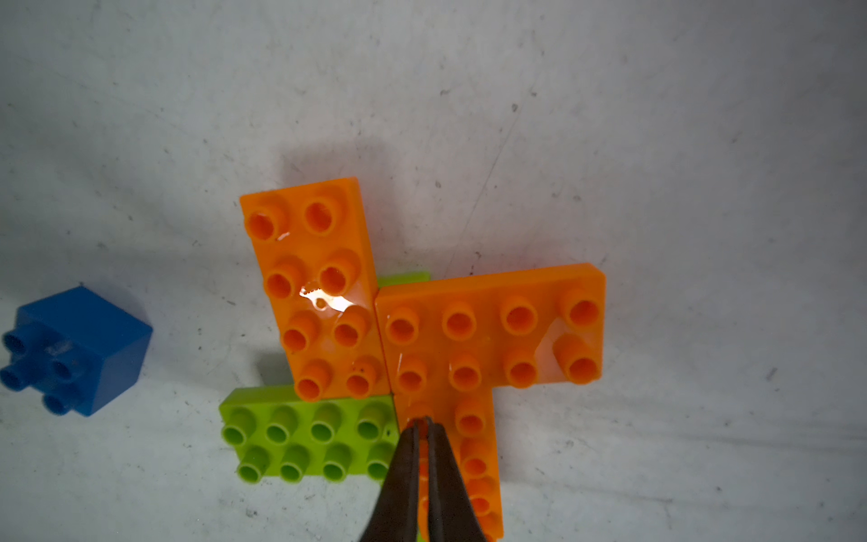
the blue brick at [76, 343] in-plane gripper correction: Left: 0.119 metres; up: 0.022 metres.
left-right and up-down from the tool axis to the orange brick at [305, 226]: Left: 0.033 metres; up: 0.061 metres.
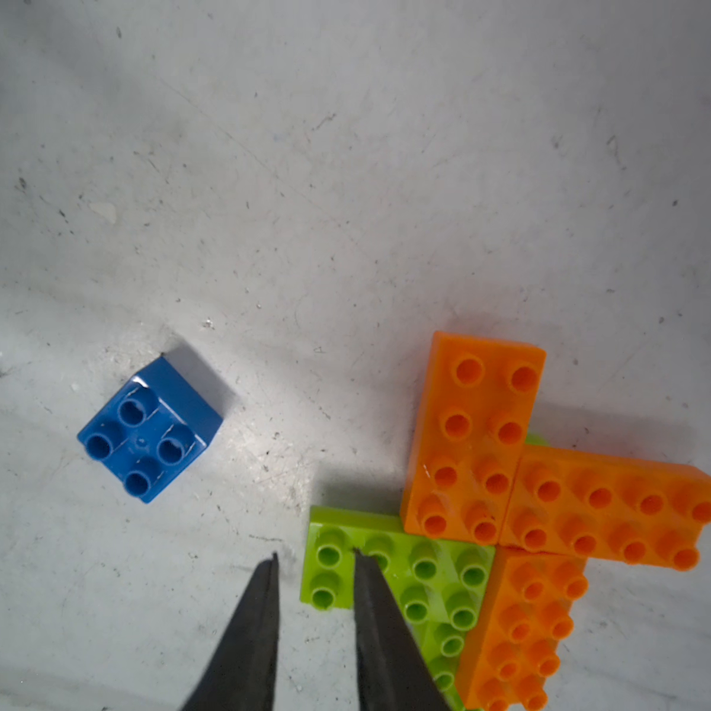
the orange brick at [482, 376] in-plane gripper correction: Right: 0.047 metres; up: 0.030 metres.
left-right and up-down from the tool axis to the blue brick at [147, 435]: Left: 0.057 metres; up: 0.009 metres.
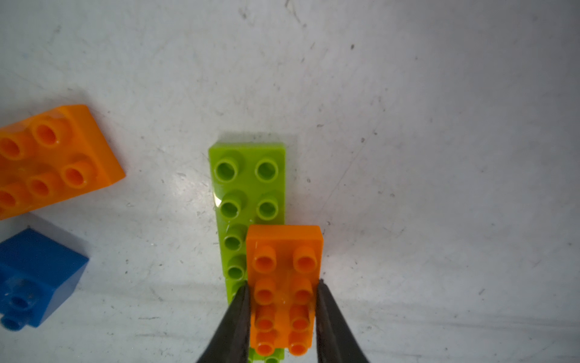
the blue brick at [51, 273] in-plane gripper correction: Left: 0.112 metres; up: 0.008 metres.
left-right and up-down from the tool axis to the orange brick at [59, 161]: Left: 0.093 metres; up: 0.058 metres.
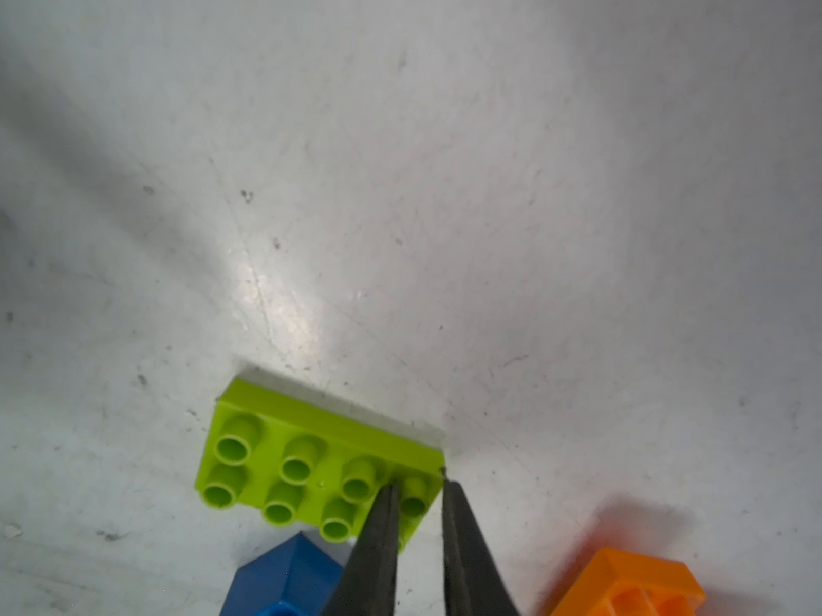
the lime-green brick in-plane gripper correction: Left: 0.034 metres; up: 0.015 metres.
